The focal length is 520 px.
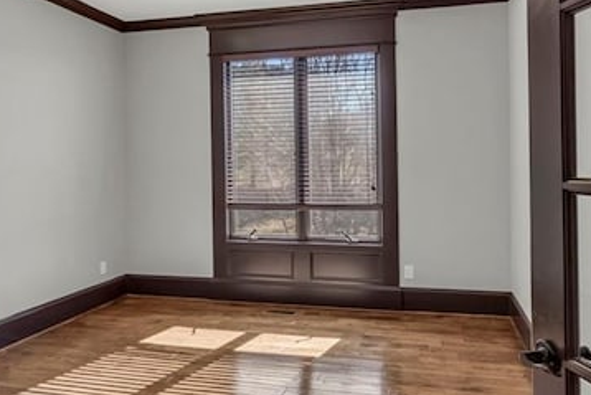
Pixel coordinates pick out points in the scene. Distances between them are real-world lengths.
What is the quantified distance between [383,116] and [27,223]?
9.73ft

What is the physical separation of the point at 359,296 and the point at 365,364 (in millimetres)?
1288

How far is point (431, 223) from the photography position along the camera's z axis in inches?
174

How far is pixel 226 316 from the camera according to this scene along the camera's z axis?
175 inches

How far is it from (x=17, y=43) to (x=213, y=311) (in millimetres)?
2643

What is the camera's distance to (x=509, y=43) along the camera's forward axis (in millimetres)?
4074

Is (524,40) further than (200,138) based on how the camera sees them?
No

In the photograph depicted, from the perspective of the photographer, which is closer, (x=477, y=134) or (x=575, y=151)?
(x=575, y=151)

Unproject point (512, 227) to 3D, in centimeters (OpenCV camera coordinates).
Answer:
(173, 23, 412)

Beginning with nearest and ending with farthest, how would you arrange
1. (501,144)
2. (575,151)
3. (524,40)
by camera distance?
(575,151) → (524,40) → (501,144)

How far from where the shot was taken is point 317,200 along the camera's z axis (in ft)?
15.4

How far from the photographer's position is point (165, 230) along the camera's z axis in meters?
5.09

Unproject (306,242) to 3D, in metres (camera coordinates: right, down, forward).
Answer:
(0.10, 0.40, 4.75)

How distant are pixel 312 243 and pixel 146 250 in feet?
5.54

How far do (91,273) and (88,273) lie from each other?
0.05 m

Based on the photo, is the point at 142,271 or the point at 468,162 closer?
the point at 468,162

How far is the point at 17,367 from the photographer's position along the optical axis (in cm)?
338

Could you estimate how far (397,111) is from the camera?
4.40 meters

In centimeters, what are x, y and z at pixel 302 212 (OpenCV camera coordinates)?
(7, 13, 476)

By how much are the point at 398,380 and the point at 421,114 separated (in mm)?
2241

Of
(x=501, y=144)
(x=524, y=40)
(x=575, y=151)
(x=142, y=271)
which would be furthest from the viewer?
(x=142, y=271)

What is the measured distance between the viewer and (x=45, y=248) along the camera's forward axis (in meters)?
4.15

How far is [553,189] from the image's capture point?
1051 mm
